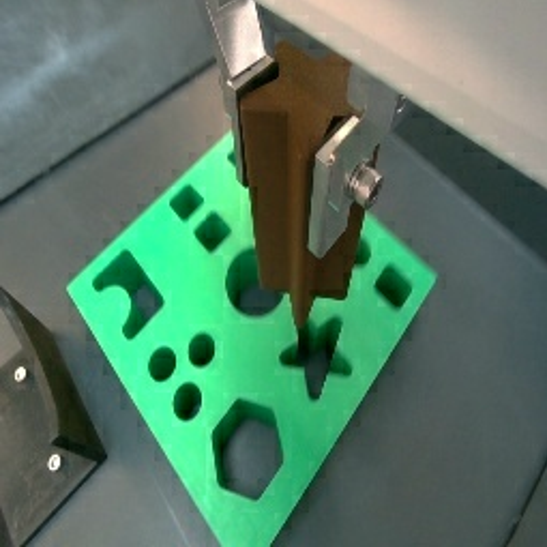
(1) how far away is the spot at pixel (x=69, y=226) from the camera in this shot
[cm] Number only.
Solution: 37.6
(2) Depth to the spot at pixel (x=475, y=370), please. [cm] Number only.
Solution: 30.9
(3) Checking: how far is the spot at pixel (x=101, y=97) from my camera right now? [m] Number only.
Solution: 0.423
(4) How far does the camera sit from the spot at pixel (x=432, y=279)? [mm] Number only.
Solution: 289
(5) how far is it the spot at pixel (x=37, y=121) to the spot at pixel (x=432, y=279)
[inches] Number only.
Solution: 18.0
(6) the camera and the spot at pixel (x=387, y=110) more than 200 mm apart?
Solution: Nope.
